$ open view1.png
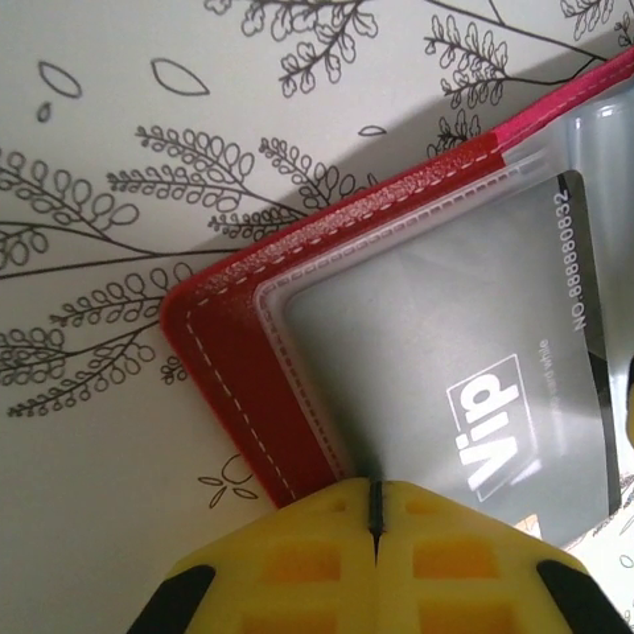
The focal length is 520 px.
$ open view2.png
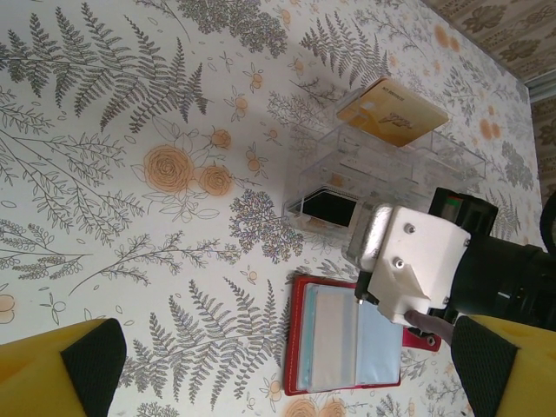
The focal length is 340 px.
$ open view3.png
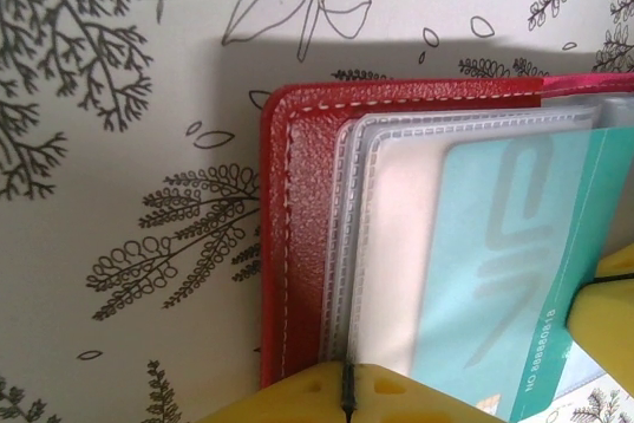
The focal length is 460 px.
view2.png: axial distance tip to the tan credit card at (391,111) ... 21.5cm
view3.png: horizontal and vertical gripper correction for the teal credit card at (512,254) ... 3.6cm right, 2.0cm up
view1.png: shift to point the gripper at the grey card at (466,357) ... 1.7cm right, 2.4cm up
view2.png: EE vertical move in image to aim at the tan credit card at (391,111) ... Up
